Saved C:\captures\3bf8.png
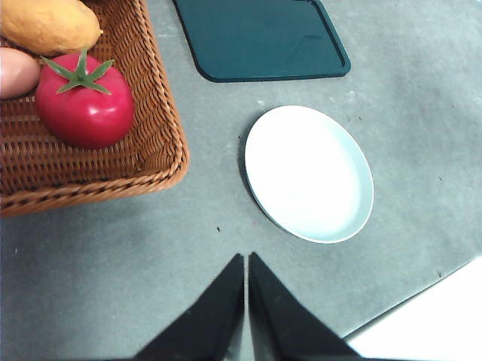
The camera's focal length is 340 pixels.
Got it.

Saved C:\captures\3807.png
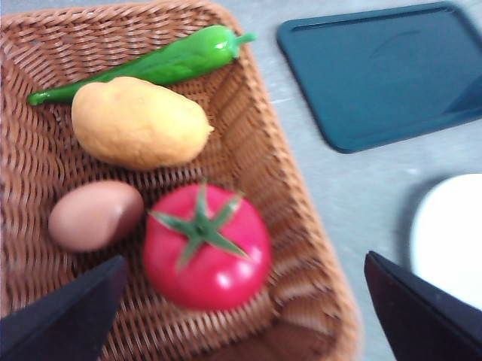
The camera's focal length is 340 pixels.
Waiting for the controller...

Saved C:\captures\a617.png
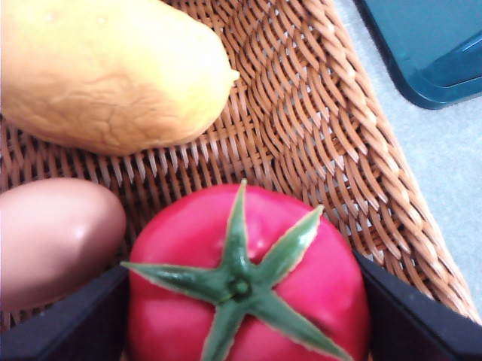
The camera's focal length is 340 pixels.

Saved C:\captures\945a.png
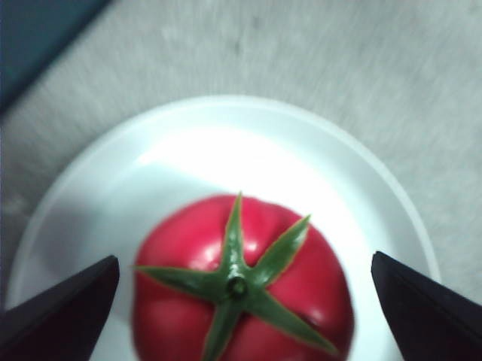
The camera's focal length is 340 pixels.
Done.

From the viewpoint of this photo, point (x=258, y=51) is 0.214 m away.
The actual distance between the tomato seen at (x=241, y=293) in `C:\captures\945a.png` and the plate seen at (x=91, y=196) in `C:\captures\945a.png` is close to 0.100 m.
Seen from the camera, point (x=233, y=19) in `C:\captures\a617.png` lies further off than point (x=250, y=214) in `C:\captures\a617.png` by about 0.096 m.
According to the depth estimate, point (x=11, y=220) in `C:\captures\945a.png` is 0.164 m from the camera.
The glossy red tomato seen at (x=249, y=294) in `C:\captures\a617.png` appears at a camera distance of 0.088 m.
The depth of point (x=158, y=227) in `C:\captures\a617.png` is 0.100 m.
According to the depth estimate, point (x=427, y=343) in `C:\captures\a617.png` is 0.075 m from the camera.
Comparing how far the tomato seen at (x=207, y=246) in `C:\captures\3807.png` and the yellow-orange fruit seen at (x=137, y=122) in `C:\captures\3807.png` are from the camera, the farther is the yellow-orange fruit.
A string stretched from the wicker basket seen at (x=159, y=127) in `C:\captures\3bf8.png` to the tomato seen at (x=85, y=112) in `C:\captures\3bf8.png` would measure 0.070 m.
